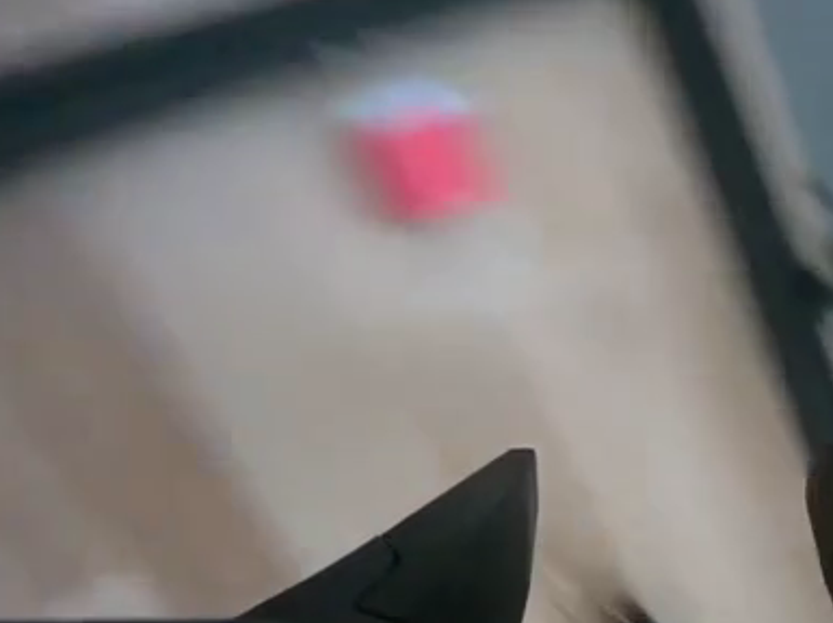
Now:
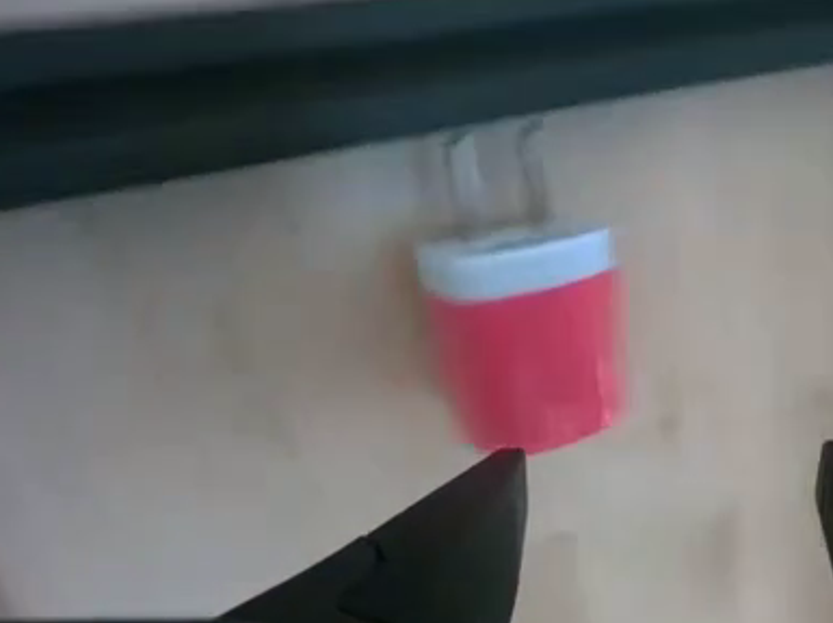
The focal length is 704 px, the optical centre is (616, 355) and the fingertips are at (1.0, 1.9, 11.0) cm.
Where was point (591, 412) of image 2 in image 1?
[474, 189]
